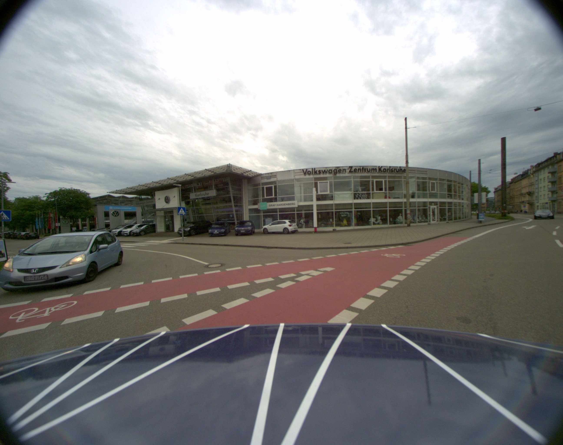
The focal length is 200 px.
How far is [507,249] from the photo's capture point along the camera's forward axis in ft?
28.6

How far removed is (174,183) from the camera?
2683cm

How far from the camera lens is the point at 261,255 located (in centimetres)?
1026

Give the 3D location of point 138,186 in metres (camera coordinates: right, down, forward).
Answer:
(-20.83, -5.55, 28.59)

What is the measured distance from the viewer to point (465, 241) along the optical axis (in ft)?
37.6

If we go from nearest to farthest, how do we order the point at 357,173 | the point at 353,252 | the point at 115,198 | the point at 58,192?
the point at 353,252 < the point at 357,173 < the point at 58,192 < the point at 115,198

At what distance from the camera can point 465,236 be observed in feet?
45.9

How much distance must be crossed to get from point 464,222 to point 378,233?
1763cm

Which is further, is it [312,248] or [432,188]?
[432,188]

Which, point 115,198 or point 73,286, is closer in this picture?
point 73,286

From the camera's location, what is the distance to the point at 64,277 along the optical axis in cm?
527

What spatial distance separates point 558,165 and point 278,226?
8644cm

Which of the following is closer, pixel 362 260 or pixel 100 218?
pixel 362 260

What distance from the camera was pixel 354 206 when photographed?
2363 centimetres

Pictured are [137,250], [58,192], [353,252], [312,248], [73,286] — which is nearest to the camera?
[73,286]

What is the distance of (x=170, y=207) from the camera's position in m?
28.1

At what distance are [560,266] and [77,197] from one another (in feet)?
218

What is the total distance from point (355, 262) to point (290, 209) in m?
17.7

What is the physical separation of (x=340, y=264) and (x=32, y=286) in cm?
873

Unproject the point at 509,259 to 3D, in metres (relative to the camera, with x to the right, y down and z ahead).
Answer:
(7.96, 1.21, 6.92)

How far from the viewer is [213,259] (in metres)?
9.51

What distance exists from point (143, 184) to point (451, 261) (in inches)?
1310

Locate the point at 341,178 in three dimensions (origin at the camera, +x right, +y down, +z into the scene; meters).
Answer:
(6.96, -5.53, 23.54)
